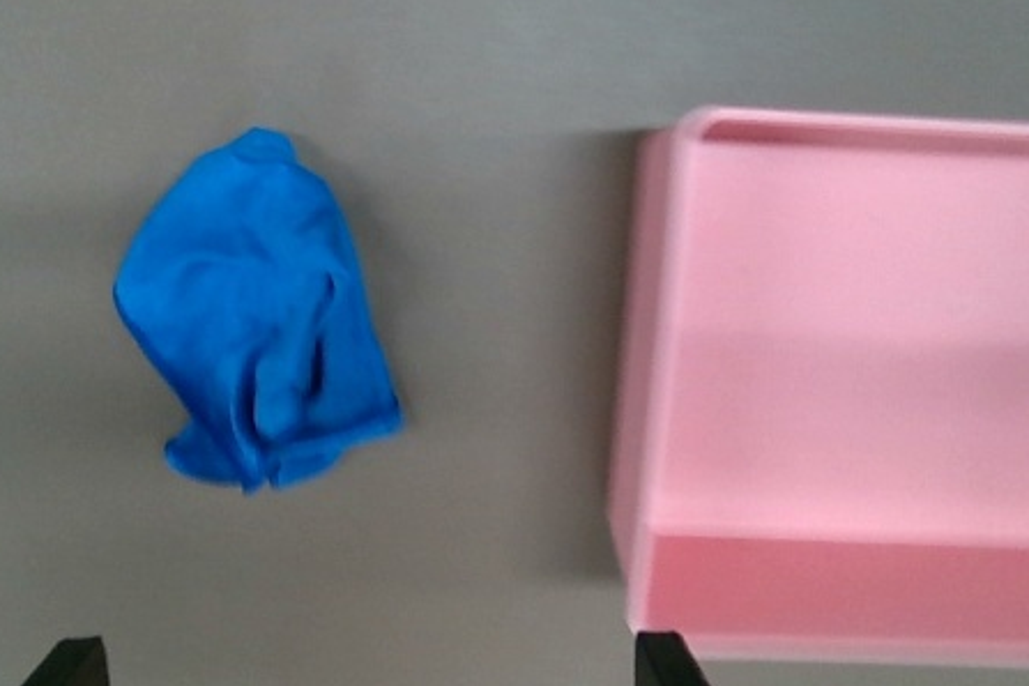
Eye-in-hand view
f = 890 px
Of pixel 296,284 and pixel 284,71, pixel 284,71 is lower.
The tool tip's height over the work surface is 12 inches.
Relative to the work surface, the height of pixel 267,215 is 1 inch.
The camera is 18 inches above the work surface.
